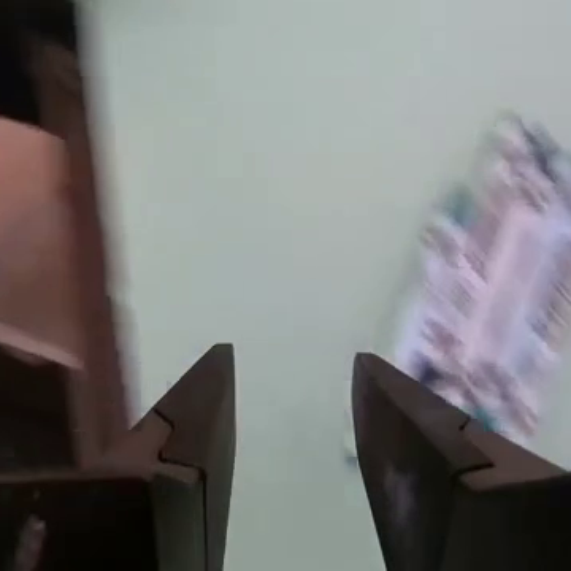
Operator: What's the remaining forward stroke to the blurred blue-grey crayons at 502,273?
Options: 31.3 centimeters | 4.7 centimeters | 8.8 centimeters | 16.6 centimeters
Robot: 4.7 centimeters
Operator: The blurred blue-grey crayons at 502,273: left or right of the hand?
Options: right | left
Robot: right
